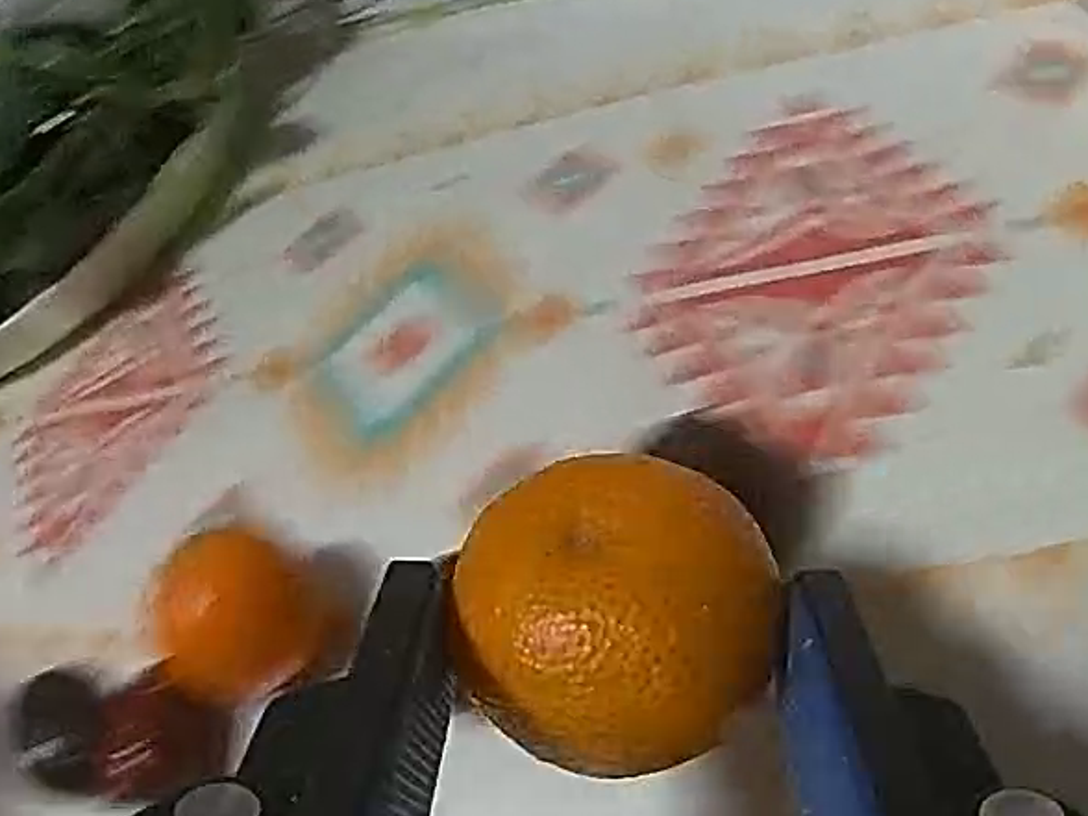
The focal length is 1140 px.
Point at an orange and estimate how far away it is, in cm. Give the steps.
Location: (615, 591)
Endpoints: (454, 621), (779, 609)
Span in pixels = sqrt((779 - 454)^2 + (621 - 609)^2) = 325 px
True span: about 3.3 cm
Distance = focal length * true span / span in pixels = 1140 * 3.3 / 325 = 11.6 cm
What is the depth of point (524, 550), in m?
0.11
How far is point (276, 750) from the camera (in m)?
0.09
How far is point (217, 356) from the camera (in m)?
0.28
